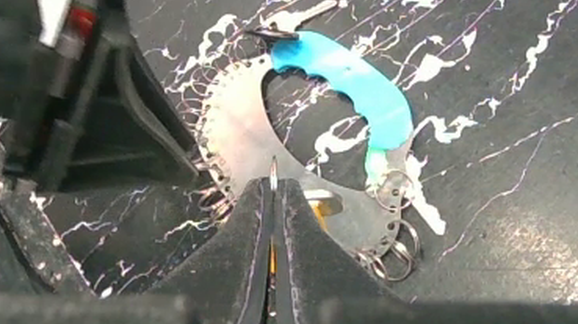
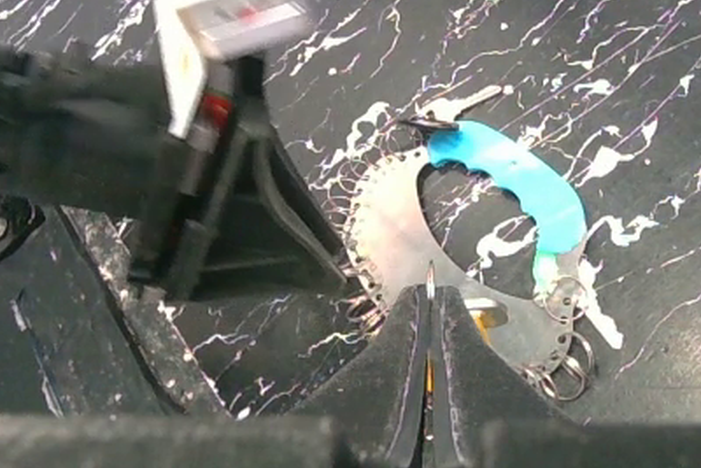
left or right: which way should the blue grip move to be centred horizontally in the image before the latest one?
Left.
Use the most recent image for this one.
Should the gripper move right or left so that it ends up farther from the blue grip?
Left.
